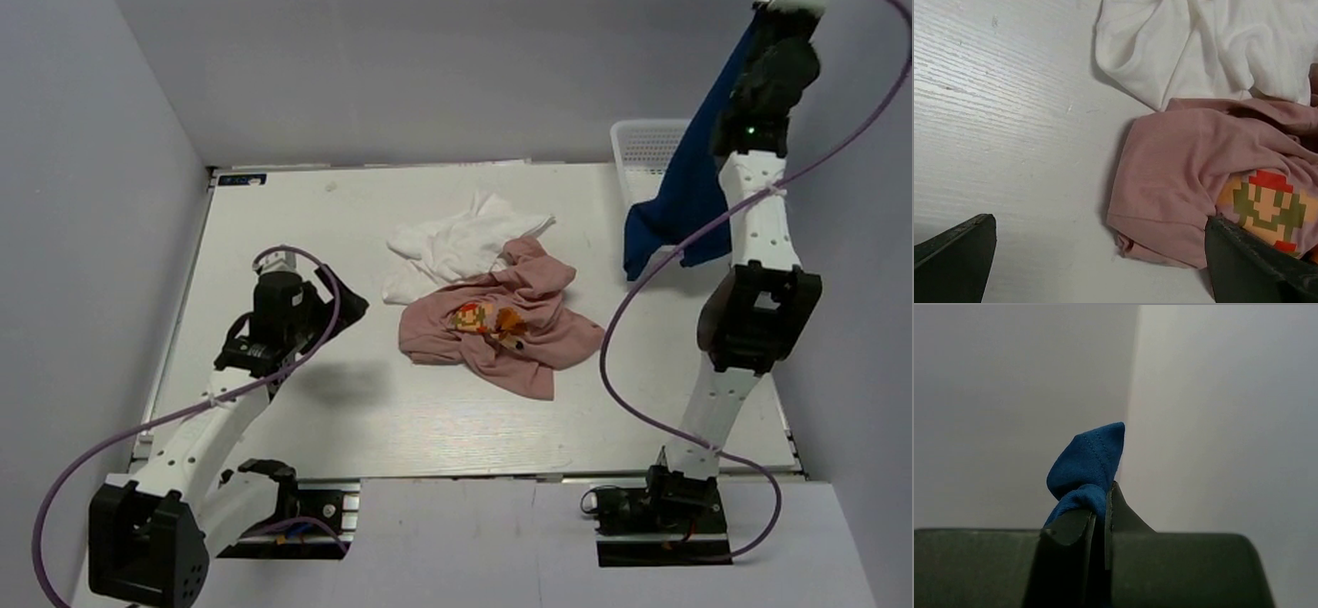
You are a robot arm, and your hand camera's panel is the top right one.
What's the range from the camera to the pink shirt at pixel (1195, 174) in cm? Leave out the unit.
30.3
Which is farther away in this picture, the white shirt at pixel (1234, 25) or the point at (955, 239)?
white shirt at pixel (1234, 25)
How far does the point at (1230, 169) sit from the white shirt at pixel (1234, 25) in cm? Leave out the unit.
12.0
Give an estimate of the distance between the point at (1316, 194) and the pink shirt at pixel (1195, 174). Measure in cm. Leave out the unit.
11.6
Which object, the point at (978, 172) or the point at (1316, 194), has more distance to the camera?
point at (1316, 194)
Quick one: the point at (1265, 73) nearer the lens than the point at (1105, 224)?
no
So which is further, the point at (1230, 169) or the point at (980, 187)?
point at (1230, 169)
